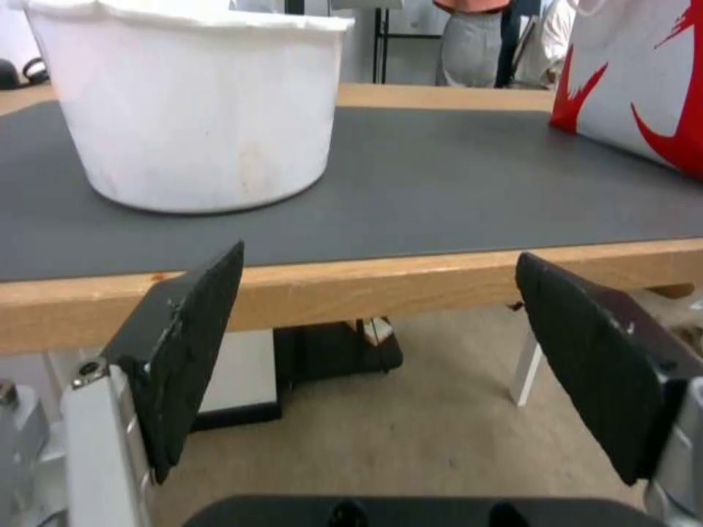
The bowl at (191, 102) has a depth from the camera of 21 centimetres.
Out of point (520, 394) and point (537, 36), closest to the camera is point (520, 394).
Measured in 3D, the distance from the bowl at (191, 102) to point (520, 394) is 125 centimetres.
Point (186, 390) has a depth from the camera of 9 centimetres.
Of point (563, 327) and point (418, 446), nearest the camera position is point (563, 327).
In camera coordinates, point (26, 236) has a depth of 22 centimetres.
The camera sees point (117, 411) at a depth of 7 centimetres.
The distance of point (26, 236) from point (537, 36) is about 240 centimetres.
